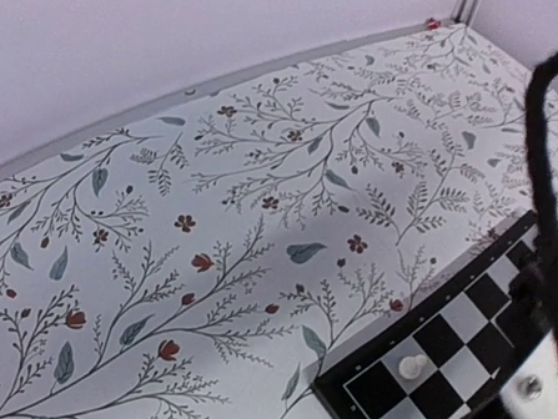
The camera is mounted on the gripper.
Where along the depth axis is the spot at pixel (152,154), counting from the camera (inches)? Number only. 15.1
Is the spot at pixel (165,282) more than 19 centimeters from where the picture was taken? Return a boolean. true
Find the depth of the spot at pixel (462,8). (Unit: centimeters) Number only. 68.4
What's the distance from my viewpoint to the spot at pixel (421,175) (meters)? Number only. 0.406
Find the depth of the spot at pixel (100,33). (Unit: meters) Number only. 0.361
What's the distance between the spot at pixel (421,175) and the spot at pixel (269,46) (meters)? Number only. 0.252
